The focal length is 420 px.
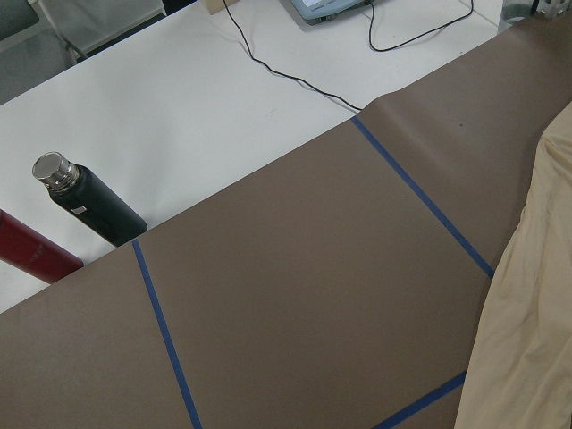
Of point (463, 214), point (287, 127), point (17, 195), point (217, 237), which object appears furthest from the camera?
point (17, 195)

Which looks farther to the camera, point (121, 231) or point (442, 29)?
point (442, 29)

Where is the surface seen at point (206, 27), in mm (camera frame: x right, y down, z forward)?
(-201, -479, 1050)

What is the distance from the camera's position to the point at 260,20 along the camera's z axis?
102.0 cm

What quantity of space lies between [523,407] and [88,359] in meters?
0.54

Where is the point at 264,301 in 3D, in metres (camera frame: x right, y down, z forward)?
(-0.029, 0.113, 0.557)

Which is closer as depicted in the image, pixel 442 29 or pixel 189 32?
pixel 442 29

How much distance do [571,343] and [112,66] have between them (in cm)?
109.5

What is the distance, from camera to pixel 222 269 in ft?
1.95

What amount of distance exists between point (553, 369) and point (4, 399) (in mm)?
690

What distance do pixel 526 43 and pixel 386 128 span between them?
0.28 metres

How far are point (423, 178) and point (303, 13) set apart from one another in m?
0.56

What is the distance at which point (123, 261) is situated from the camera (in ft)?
2.08

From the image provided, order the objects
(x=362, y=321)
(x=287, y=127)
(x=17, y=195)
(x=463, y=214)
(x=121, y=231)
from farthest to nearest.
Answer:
(x=17, y=195), (x=287, y=127), (x=121, y=231), (x=463, y=214), (x=362, y=321)

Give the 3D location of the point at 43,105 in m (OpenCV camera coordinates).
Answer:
(-0.607, -0.277, 1.035)

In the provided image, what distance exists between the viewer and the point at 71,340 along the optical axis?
0.59 metres

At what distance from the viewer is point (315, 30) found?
0.96 m

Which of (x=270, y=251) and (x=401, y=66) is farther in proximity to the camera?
(x=401, y=66)

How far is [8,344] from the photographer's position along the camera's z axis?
607mm

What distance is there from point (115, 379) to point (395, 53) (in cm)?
79.0

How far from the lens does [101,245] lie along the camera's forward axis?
78.4 centimetres

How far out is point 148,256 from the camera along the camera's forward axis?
0.63 metres

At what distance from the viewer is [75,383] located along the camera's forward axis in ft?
1.83
